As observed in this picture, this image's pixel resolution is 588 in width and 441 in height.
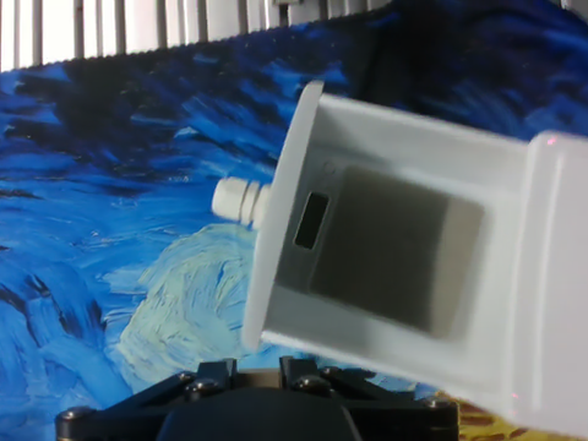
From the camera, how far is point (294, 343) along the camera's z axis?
0.312 meters

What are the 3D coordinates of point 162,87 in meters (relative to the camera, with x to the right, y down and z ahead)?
(-0.124, -0.125, 0.516)

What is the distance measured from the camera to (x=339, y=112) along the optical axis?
343mm

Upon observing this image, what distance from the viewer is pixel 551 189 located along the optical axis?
32.3cm

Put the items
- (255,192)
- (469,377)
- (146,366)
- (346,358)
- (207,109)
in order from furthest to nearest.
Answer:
(207,109), (146,366), (469,377), (255,192), (346,358)

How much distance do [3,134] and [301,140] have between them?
1.053ft

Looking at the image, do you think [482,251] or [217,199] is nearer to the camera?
[217,199]

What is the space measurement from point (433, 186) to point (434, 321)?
9.6cm

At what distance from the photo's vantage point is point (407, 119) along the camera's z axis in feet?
1.107

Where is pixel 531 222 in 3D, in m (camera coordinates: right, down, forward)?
(0.134, 0.001, 0.321)

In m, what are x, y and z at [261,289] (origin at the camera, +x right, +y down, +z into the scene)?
(-0.019, 0.040, 0.317)

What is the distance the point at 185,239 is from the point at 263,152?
10.8 cm

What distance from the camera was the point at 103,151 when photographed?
50.3 cm

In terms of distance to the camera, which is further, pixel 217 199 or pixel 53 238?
pixel 53 238

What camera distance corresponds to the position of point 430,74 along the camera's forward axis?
21.02 inches

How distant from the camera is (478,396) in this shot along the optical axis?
0.360 metres

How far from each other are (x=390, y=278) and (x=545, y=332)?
0.362ft

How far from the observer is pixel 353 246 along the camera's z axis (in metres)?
0.395

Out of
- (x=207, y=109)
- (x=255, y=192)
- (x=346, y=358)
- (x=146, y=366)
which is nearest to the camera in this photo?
(x=346, y=358)

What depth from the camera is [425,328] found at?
391mm

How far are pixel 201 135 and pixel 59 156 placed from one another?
131 mm

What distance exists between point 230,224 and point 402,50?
0.234 m

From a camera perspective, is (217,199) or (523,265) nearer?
(523,265)
